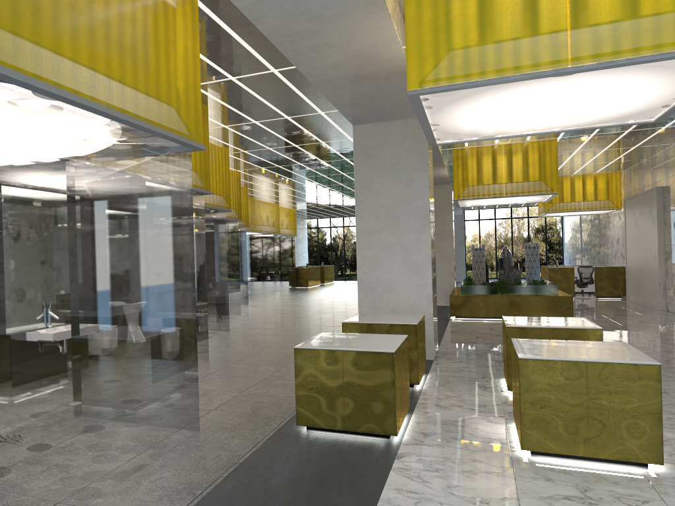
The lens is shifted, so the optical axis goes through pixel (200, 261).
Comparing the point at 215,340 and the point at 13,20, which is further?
the point at 215,340

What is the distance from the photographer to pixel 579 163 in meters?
23.4

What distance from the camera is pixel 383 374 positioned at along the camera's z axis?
7.02 metres

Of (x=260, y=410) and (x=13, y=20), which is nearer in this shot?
(x=13, y=20)

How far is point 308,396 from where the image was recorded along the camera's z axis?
7447 millimetres

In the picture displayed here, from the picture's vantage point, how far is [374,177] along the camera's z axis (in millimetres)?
12874

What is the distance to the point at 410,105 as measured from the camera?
11381 mm

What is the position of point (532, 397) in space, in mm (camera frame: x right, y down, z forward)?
(3717, 1526, 6306)

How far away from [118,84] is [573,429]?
6.16m

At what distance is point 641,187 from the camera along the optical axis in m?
23.3

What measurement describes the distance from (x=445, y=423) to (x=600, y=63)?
477 cm

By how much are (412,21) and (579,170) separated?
79.5 ft

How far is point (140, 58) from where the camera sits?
6335 millimetres

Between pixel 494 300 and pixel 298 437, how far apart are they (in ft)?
48.2

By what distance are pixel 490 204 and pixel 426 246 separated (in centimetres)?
1116

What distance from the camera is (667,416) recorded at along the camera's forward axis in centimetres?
779

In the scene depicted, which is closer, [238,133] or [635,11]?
[635,11]

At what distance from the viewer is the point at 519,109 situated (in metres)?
7.15

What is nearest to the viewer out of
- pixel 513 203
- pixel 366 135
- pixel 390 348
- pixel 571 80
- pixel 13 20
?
pixel 13 20

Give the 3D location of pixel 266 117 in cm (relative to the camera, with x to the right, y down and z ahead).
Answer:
(168, -365, 1424)

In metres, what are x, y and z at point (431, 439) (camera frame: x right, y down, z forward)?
(2.91, 2.25, 7.12)

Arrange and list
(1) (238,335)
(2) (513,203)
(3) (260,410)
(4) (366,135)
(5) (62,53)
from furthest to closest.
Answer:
(2) (513,203)
(1) (238,335)
(4) (366,135)
(3) (260,410)
(5) (62,53)

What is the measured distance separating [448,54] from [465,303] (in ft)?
50.5
